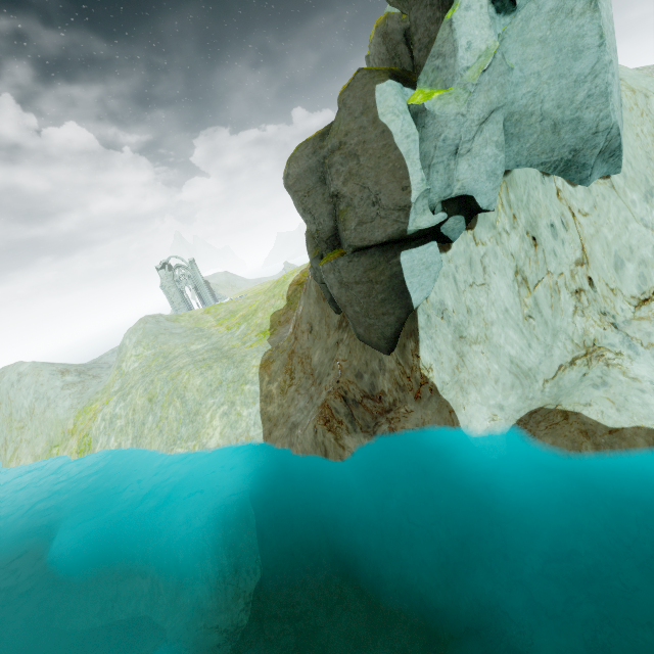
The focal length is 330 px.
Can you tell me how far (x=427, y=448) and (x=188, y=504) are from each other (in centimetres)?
1367

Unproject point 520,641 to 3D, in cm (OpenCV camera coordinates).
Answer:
(560, 909, 946)

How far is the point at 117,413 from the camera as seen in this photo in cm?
2717

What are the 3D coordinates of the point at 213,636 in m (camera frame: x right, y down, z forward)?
(-4.99, 13.54, 14.32)

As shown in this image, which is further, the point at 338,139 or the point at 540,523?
the point at 338,139

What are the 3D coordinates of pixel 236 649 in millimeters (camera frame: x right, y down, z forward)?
(-3781, 13480, 13672)

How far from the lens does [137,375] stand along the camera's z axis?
2981 centimetres

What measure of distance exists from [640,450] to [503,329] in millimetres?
5590

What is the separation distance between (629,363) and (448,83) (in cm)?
1140

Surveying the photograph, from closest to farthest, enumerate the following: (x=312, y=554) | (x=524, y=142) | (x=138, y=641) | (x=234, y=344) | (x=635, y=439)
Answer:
(x=635, y=439), (x=524, y=142), (x=312, y=554), (x=138, y=641), (x=234, y=344)

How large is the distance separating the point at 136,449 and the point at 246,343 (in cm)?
1120

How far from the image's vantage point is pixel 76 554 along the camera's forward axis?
20.6 meters

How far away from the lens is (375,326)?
14969 mm

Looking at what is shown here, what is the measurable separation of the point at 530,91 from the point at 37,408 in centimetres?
4455

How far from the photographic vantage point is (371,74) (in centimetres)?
1255

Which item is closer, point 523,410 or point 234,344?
point 523,410

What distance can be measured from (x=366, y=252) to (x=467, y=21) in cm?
804

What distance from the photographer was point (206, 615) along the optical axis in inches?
592

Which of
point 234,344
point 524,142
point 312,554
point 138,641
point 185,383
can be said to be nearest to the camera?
point 524,142

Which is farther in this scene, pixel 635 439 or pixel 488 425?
pixel 488 425

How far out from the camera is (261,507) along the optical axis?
665 inches

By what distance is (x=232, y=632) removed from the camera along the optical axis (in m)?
14.4

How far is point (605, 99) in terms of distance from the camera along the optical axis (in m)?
10.4
